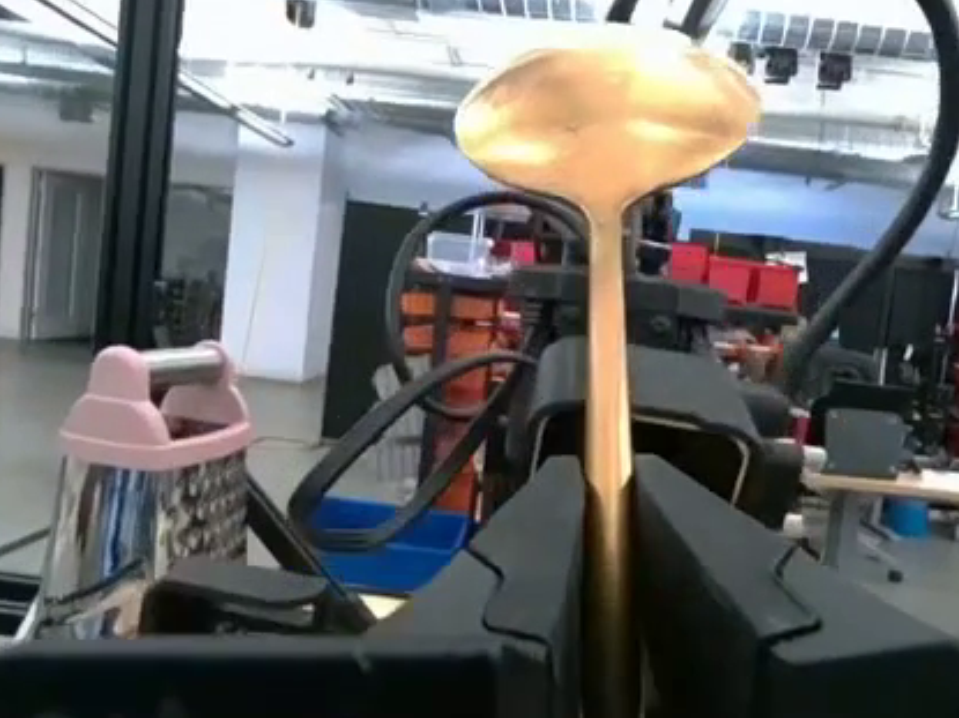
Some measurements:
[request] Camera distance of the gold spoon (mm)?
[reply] The estimated depth of the gold spoon from the camera is 119 mm.
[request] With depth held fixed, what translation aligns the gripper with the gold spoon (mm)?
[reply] Before approaching the gold spoon, the arm must first move 2 mm to the right and 49 mm up.
